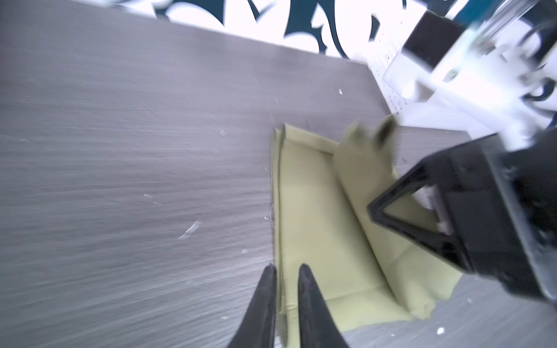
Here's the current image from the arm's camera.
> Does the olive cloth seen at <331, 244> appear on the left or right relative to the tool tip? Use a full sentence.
To grasp the olive cloth seen at <331, 244>, the jaws have to slide right.
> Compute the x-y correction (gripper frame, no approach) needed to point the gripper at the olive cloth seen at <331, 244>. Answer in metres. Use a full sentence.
In the gripper frame, pointing the fingers straight at the olive cloth seen at <331, 244> calls for a shift of 0.063 m right and 0.108 m down.
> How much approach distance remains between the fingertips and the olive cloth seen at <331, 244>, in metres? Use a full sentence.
The forward distance from the fingertips along the gripper's axis to the olive cloth seen at <331, 244> is 0.120 m.
